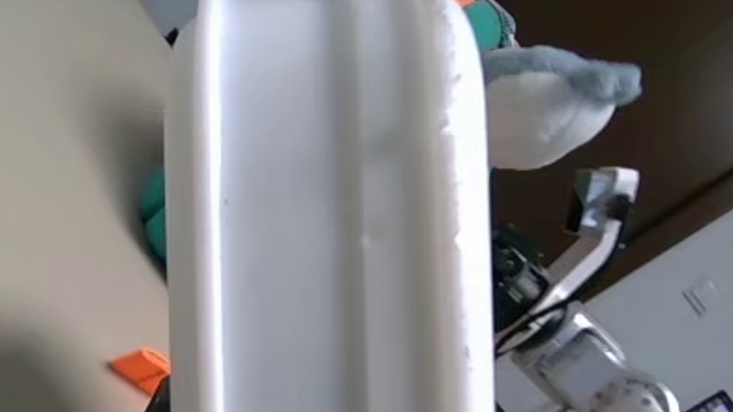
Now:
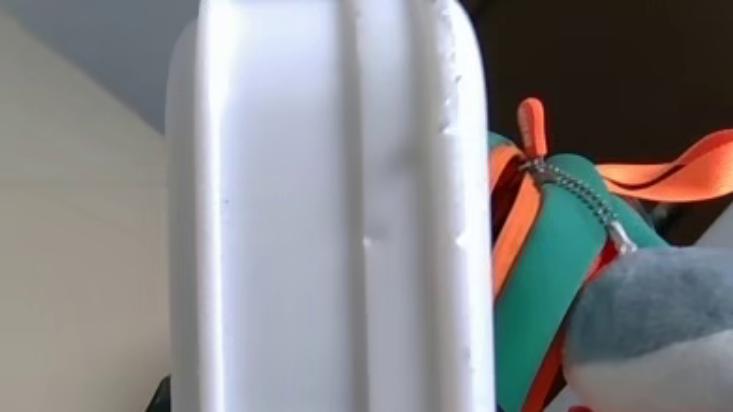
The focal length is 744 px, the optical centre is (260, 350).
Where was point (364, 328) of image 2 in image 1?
moved
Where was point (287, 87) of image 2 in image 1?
moved
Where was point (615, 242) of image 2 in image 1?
moved
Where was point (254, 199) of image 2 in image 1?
moved
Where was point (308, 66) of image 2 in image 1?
moved
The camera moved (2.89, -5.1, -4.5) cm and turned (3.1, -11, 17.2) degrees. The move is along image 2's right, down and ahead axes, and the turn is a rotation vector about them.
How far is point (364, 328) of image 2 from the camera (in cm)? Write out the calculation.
Match in image 1: it moved, so can't triangulate
Depth ≈ 7.3 cm
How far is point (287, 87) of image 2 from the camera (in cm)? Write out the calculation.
Match in image 1: it moved, so can't triangulate
Depth ≈ 7.6 cm
